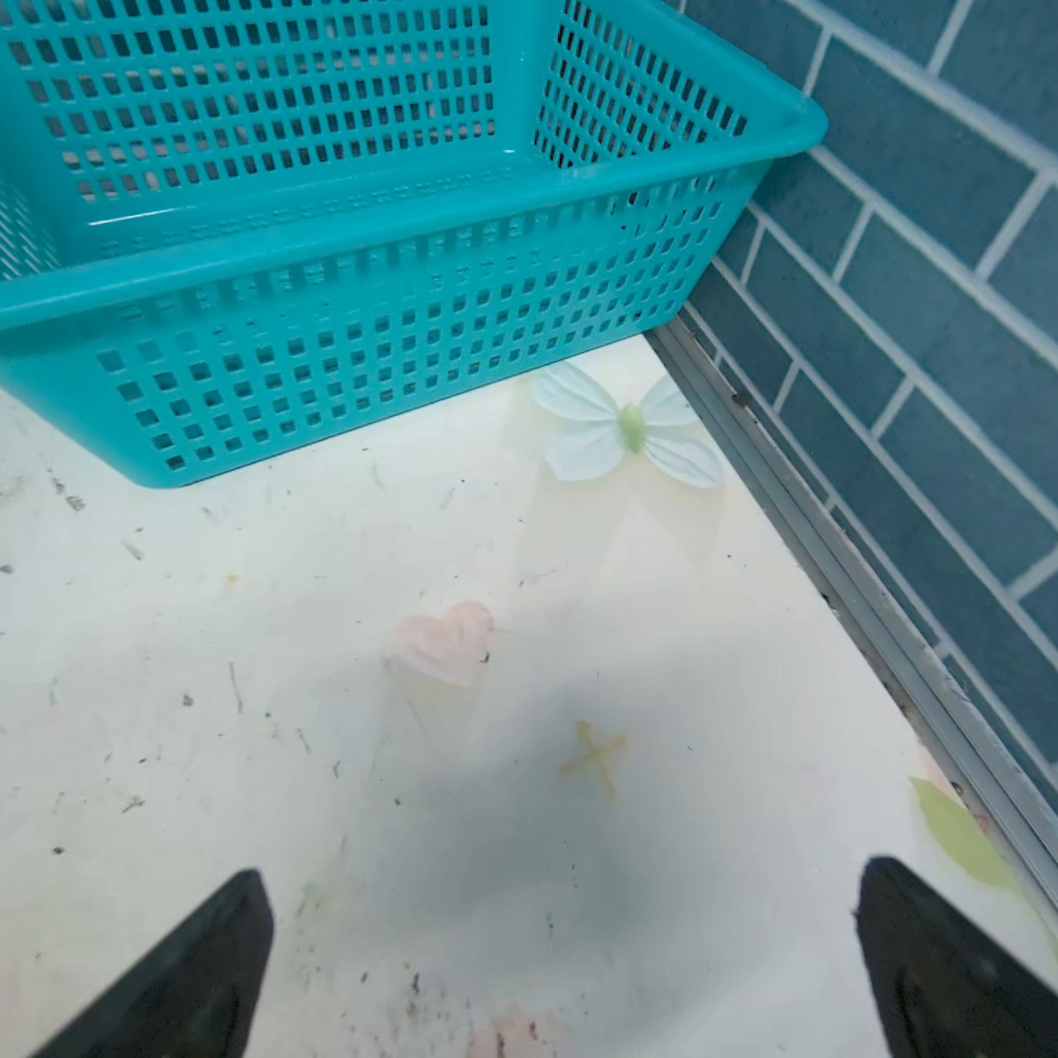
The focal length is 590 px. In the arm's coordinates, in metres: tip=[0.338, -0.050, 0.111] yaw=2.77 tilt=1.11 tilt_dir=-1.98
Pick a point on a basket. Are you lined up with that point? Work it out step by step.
Basket: pixel (336, 276)
Where the gripper would land if lowered vertically: (521, 948)
Error right in the picture ≈ -0.071 m
Error up in the picture ≈ 0.163 m
Picture right, in the arm's axes = (cos(yaw), sin(yaw)) = (cos(2.77), sin(2.77)) = (-0.932, 0.363)
Picture up, in the arm's axes = (-sin(yaw), cos(yaw)) = (-0.363, -0.932)
Move = error right × picture right + error up × picture up = -0.071 × (-0.932, 0.363) + 0.163 × (-0.363, -0.932) = (0.007, -0.178) m
New position = tip + move = (0.338, -0.050) + (0.007, -0.178) = (0.345, -0.228) m
Distance to move = √(0.007² + (-0.178)²) = 0.178 m
Lined up (within 0.02 m)? 0.178 ≥ 0.02, so no
